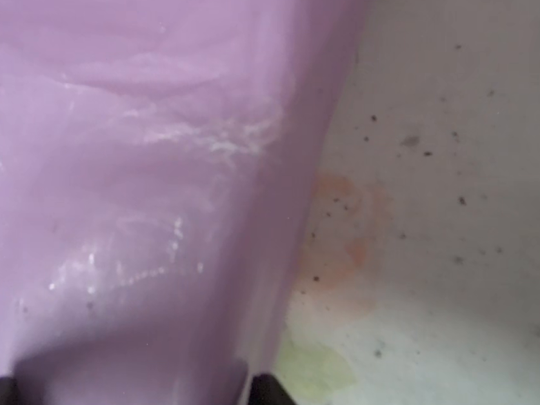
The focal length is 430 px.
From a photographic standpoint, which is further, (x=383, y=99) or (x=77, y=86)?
(x=383, y=99)

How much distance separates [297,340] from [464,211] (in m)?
0.058

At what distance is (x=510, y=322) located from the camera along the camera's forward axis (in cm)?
13.7

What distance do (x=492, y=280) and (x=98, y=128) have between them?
0.367 ft

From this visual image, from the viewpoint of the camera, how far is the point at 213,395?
76 mm

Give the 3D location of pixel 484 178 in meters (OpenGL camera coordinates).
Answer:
(0.052, 0.007, -0.134)

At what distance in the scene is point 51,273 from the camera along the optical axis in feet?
0.234

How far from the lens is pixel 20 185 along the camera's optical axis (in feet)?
0.231

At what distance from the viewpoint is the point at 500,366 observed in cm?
13.9

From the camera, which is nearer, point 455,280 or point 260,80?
point 260,80

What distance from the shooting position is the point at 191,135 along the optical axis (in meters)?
0.063

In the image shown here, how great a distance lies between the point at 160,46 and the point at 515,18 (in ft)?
0.334

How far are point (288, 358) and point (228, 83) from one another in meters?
0.108

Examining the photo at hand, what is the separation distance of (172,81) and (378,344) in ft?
0.353

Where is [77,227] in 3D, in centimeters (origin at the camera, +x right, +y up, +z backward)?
(-3.2, -0.4, -6.9)

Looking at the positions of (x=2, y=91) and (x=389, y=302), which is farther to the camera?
(x=389, y=302)

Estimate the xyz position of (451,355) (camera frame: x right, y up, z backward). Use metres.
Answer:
(0.045, -0.037, -0.141)

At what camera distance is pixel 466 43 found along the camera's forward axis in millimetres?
130

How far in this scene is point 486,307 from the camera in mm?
138

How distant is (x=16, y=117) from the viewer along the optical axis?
6.8cm

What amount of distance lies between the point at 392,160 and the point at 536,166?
0.031 m
